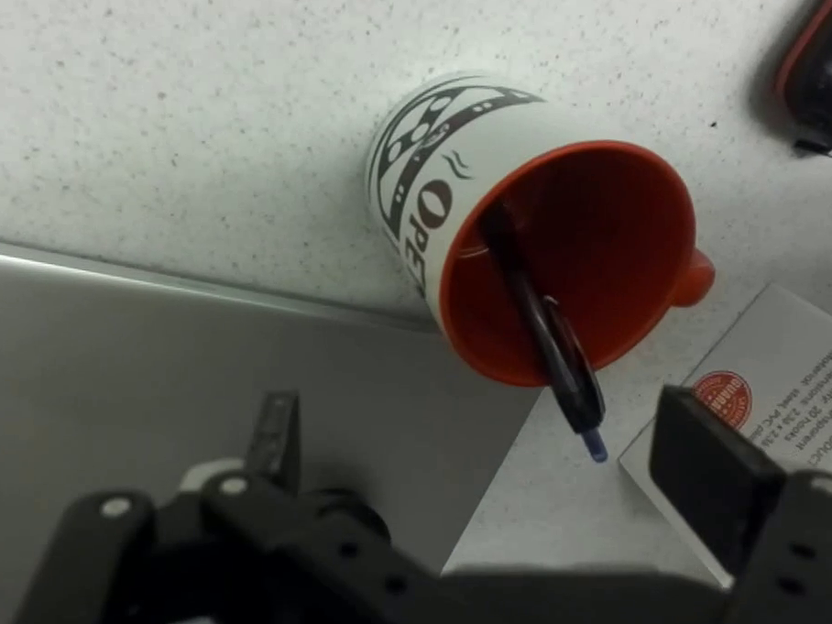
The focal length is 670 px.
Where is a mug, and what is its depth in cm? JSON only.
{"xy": [477, 147], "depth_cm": 20.1}
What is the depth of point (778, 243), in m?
0.336
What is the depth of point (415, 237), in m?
0.215
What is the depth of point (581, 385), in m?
0.214
